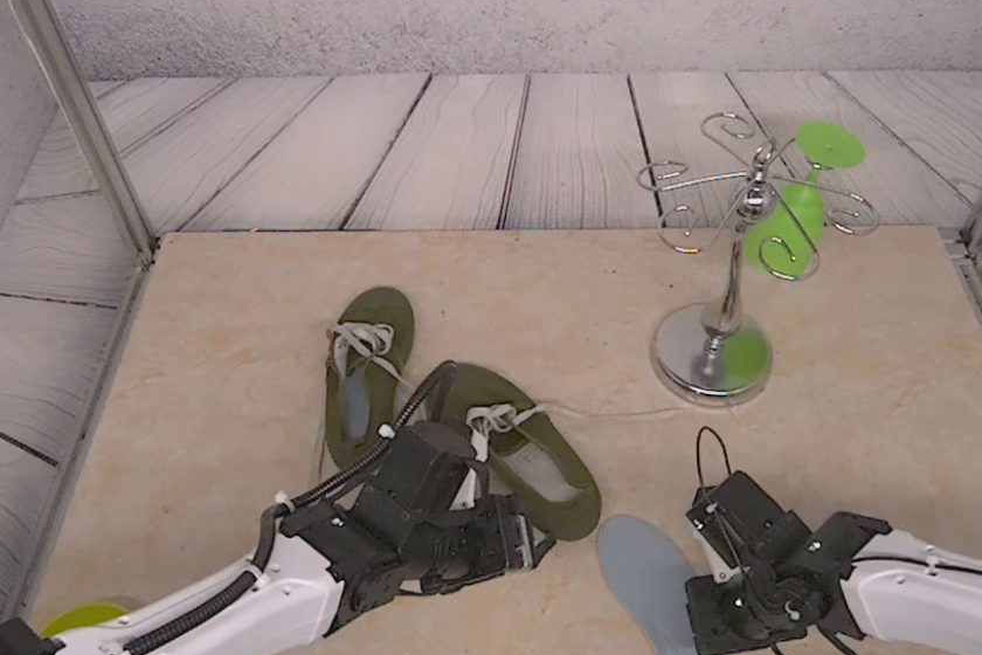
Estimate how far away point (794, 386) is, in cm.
107.4
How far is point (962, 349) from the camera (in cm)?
111.1
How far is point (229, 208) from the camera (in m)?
1.25
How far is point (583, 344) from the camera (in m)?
1.12
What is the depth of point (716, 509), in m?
0.72
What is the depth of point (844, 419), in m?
1.04
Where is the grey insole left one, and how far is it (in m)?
(648, 573), 0.922 m
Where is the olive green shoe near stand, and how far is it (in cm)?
(513, 435), 95.3 cm
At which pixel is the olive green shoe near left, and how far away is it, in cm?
(366, 349), 102.4 cm
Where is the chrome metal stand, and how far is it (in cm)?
(720, 350), 107.8 cm
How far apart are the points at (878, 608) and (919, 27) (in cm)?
72.5
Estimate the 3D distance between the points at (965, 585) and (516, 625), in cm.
46.4
